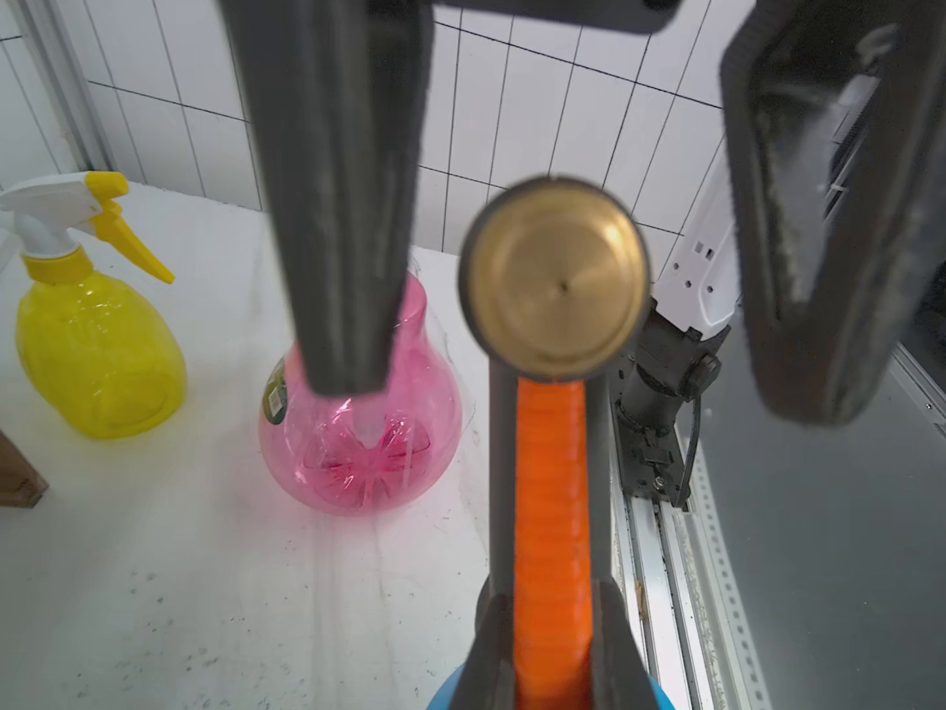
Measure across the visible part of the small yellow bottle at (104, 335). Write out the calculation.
Real size ~ 17.5 cm
Edge pixels: (34, 179), (146, 429)
Size in pixels = sqrt((146 - 34)**2 + (429 - 179)**2) = 274 px
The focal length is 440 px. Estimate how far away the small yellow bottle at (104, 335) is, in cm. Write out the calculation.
Distance from the camera = focal length * real size / size in pixels = 440 * 17.5 / 274 = 28.1 cm
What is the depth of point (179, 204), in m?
0.578
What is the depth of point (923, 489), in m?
0.545
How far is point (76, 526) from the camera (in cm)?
29.9
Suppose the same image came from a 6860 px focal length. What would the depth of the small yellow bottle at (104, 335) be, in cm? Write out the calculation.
Distance from the camera = focal length * real size / size in pixels = 6860 * 17.5 / 274 = 438.1 cm
